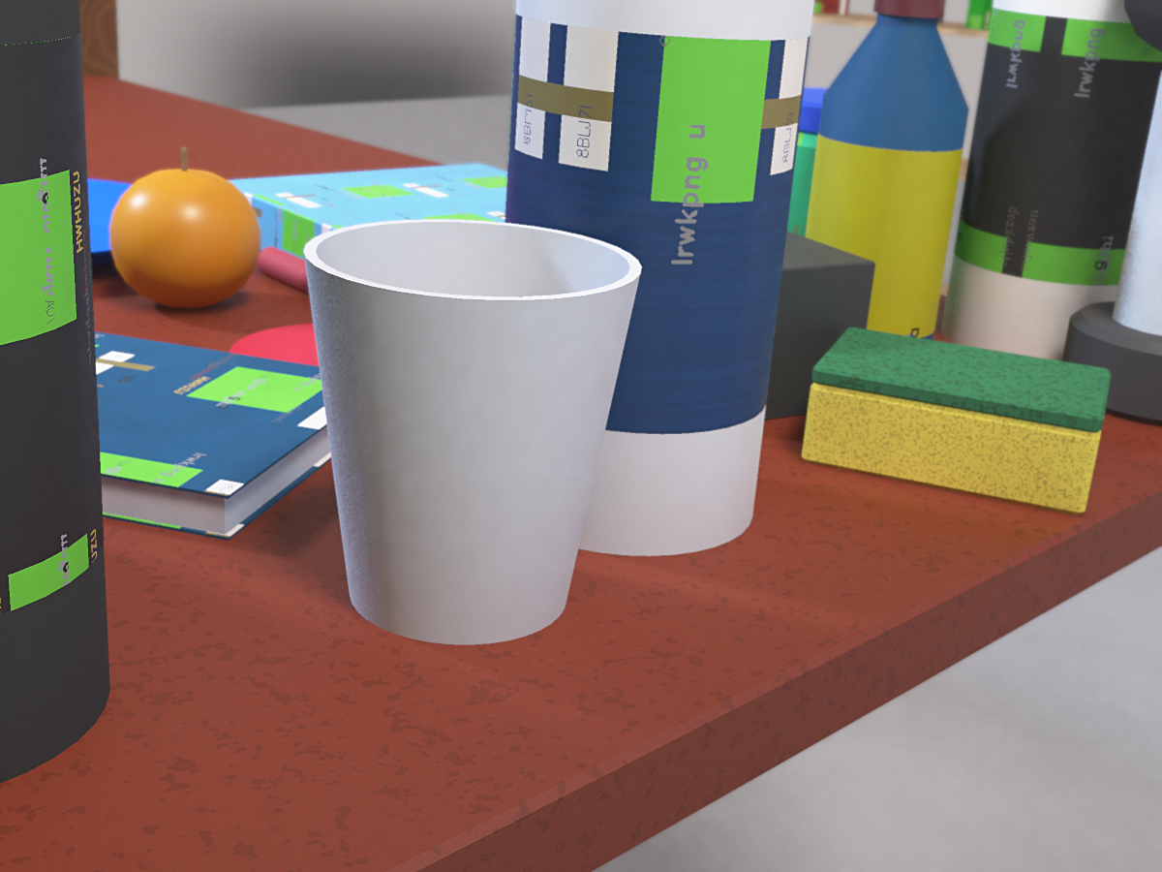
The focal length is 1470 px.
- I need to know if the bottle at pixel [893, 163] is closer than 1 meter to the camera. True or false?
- True.
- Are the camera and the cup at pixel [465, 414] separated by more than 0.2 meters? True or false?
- True.
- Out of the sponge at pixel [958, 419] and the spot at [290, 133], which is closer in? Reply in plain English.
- Of the spot at [290, 133] and the sponge at pixel [958, 419], the one nearer the lens is the sponge at pixel [958, 419].
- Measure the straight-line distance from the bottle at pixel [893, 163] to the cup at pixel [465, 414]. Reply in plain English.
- Measured point to point, the bottle at pixel [893, 163] and the cup at pixel [465, 414] are 0.328 meters apart.
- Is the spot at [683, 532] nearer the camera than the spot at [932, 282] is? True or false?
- True.
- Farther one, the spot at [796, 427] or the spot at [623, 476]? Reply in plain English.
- As for the spot at [796, 427] and the spot at [623, 476], the farther away is the spot at [796, 427].
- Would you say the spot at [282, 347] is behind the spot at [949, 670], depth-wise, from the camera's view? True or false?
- False.
